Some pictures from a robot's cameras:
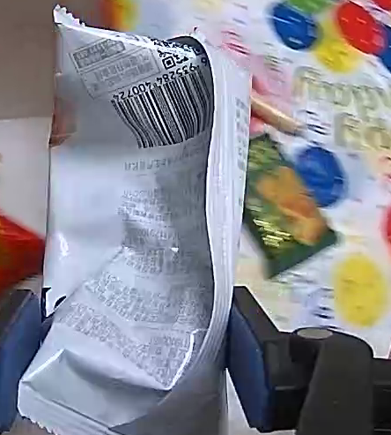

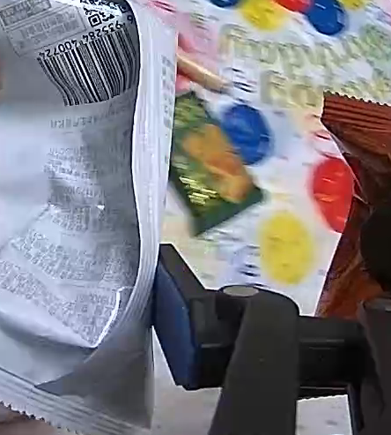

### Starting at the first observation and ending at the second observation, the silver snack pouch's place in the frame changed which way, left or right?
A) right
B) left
B

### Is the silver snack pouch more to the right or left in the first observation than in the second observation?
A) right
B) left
A

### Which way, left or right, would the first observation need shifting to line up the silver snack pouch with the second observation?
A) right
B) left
B

